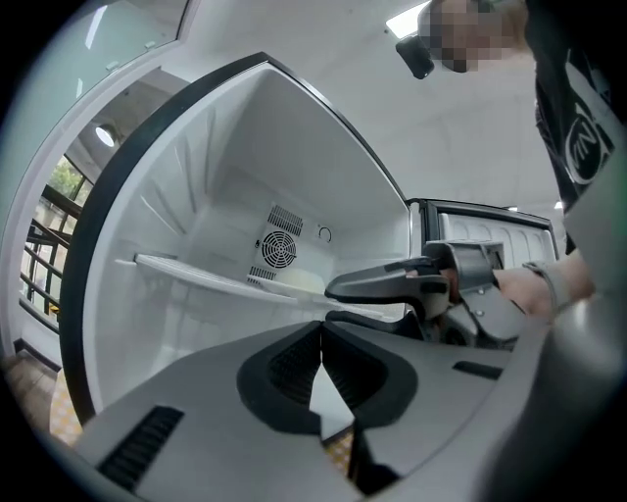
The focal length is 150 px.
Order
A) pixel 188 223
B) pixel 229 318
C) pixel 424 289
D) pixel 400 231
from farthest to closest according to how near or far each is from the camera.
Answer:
1. pixel 400 231
2. pixel 229 318
3. pixel 188 223
4. pixel 424 289

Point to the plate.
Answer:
(294, 285)

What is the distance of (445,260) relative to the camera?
104 millimetres

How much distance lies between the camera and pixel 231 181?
10.31 inches

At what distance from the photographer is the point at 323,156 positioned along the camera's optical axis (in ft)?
0.732

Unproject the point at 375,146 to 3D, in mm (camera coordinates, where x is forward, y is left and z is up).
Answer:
(208, -100, 174)

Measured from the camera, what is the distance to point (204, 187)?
18.0cm

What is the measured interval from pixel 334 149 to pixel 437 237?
25.0 centimetres

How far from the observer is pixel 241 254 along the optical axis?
0.268 metres

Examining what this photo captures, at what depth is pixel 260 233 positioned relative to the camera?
0.967 feet

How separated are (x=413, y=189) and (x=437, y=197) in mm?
61

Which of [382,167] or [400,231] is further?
[400,231]

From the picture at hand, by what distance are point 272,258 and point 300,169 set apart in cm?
18.8

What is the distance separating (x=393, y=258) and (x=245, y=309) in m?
0.320

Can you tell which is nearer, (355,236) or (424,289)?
(424,289)

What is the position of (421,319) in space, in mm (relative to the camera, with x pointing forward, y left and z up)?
(101, -88, -57)

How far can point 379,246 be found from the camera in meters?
0.326

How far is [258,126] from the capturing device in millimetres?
180
